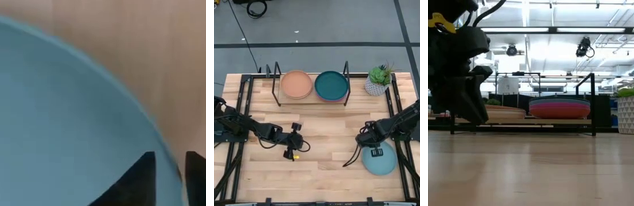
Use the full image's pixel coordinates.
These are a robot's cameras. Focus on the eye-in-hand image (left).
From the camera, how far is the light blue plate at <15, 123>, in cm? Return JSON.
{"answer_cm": 12}
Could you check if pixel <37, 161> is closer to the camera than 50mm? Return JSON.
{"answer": false}
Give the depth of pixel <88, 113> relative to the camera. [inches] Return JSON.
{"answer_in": 5}
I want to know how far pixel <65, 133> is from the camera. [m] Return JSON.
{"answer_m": 0.12}
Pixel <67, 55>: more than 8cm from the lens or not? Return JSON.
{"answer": true}
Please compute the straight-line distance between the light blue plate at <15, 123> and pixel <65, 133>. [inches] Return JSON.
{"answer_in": 1}
